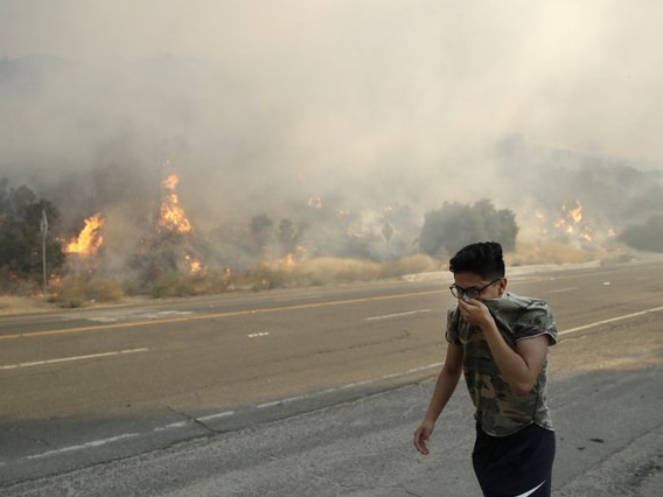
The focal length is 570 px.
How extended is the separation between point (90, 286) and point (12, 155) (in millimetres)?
15911

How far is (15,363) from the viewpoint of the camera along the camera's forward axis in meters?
8.19

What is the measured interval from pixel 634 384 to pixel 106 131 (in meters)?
33.9

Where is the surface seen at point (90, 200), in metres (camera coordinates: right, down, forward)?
(-12.54, -2.52, 29.80)

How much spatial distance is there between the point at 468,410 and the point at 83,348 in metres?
6.45

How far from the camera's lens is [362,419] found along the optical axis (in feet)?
18.6

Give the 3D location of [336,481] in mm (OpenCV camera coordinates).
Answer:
(39, 1697, 4168)

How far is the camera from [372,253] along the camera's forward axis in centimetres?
3827

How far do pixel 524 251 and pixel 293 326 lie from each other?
36817 mm

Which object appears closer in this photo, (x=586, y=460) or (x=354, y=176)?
(x=586, y=460)

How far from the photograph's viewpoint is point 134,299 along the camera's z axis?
787 inches

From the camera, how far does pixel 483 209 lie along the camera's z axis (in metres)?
41.9

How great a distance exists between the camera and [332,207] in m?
41.8

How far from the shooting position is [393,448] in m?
4.85

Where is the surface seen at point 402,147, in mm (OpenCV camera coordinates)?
(6575, -9396, 53192)

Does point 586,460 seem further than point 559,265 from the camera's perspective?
No

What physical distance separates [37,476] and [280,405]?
2.50m

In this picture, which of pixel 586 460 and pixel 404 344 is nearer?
pixel 586 460

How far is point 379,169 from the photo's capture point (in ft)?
160

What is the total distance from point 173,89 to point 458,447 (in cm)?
4081

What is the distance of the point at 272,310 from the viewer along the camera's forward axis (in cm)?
1433

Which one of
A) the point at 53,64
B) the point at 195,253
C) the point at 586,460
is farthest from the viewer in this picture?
the point at 53,64

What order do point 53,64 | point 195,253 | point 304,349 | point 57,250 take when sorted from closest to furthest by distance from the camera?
point 304,349 → point 57,250 → point 195,253 → point 53,64
